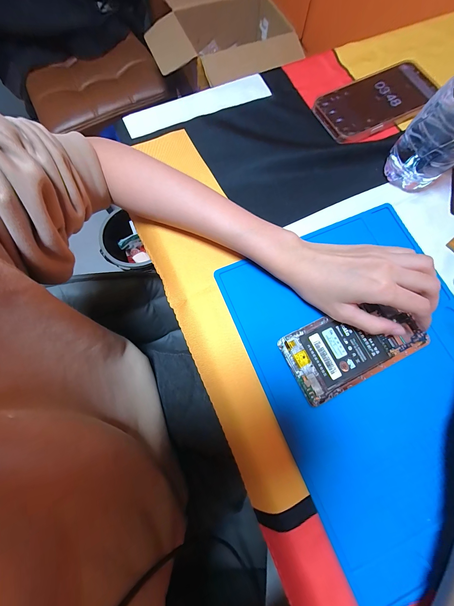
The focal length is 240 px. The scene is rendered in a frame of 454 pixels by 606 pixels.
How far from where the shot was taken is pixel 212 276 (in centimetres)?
25.8

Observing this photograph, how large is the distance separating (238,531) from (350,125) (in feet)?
2.31

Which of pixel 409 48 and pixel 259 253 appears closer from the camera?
pixel 259 253

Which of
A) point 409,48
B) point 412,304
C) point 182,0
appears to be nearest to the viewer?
point 412,304

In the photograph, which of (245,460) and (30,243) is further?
(245,460)

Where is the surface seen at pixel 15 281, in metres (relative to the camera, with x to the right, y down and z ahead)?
(-0.163, -0.017, 0.182)

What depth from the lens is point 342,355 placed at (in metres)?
0.23

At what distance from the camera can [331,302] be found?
8.61 inches

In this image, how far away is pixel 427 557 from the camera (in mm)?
197

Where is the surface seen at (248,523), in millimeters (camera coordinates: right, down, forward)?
(42, 439, 471)

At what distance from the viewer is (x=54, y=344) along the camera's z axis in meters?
0.26

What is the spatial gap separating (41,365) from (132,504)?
18.0 cm

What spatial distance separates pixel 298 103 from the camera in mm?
340

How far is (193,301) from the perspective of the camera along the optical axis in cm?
25.4

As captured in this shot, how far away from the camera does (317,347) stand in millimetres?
237

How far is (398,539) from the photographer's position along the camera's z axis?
200 mm

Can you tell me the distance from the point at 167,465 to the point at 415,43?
74.7cm

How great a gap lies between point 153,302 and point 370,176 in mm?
405

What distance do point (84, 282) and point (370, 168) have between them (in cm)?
47.1

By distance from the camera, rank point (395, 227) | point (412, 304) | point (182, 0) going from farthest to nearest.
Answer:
point (182, 0)
point (395, 227)
point (412, 304)

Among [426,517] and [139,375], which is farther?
[139,375]

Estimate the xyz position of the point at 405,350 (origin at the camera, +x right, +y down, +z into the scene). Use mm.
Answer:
(177, 47, 235)

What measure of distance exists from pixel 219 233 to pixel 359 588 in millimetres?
323
